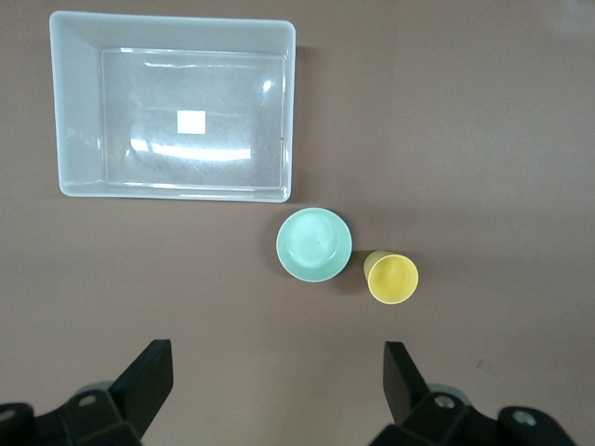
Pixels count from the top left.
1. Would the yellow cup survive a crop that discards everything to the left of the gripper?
Yes.
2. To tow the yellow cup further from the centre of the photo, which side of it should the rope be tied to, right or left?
Right.
